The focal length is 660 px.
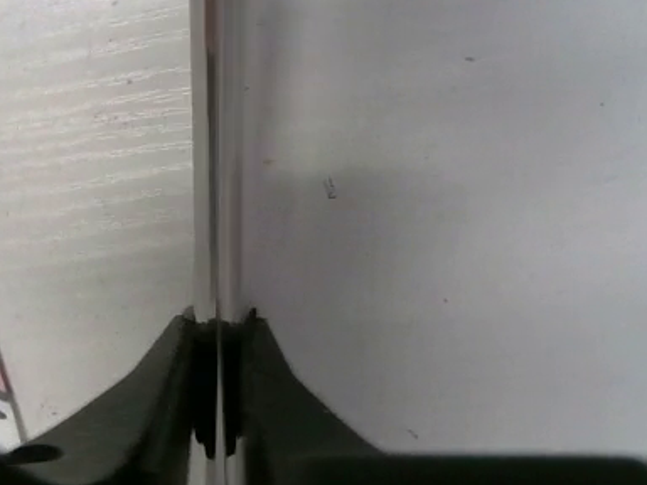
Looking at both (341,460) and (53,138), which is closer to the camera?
(341,460)

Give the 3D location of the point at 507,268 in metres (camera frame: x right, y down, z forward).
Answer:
(0.039, 0.006, 0.146)

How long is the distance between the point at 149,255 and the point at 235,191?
0.077ft

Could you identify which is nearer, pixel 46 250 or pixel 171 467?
pixel 171 467

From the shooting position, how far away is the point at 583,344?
15.6 centimetres

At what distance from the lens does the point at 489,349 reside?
6.08 inches

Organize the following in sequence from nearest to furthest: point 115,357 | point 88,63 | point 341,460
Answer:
point 341,460 → point 88,63 → point 115,357

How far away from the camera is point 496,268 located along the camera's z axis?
14.6 cm

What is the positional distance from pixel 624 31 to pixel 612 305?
0.059 metres

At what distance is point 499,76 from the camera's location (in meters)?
0.130

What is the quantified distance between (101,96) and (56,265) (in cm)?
3.8

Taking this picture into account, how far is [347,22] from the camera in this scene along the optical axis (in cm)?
12.3

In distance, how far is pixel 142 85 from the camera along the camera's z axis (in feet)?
0.406

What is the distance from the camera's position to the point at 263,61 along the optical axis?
0.407 feet

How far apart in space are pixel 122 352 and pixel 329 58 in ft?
0.259

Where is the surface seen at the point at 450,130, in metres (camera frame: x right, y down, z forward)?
(0.024, -0.022, 0.133)

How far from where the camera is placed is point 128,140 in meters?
0.128

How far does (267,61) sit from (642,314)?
0.327 feet

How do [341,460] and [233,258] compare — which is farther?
[233,258]

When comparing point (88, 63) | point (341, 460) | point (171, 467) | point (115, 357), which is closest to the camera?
point (341, 460)

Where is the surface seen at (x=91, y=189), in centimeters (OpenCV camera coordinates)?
(-4.7, -1.1, 13.1)

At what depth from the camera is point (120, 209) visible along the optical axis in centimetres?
13.3
